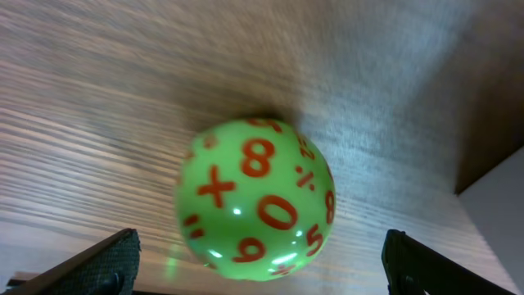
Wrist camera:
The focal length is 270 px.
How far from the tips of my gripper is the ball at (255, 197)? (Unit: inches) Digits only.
0.9

